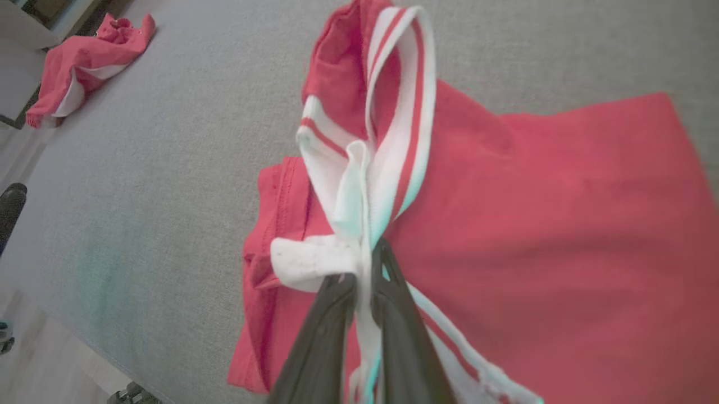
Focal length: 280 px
the depth at the spot at pixel column 81, row 277?
a: 5.9 cm
b: 27.3 cm
c: 12.7 cm
Answer:
b
what is distance of the spot at pixel column 281, row 219 to the camera
a: 8.5 cm
b: 2.1 cm
c: 17.2 cm
d: 4.2 cm
Answer:
c
how far away is the spot at pixel column 519, row 92 from the camera in this shot
a: 16.4 cm
b: 23.2 cm
Answer:
a
At what distance from the camera does the spot at pixel column 242, row 390 appear?
a: 9.3 cm
b: 18.1 cm
c: 34.9 cm
d: 67.5 cm
Answer:
b
Out of the spot at pixel column 553, row 229 and the spot at pixel column 323, row 347, which is closer in?
a: the spot at pixel column 553, row 229
b: the spot at pixel column 323, row 347
Answer:
b
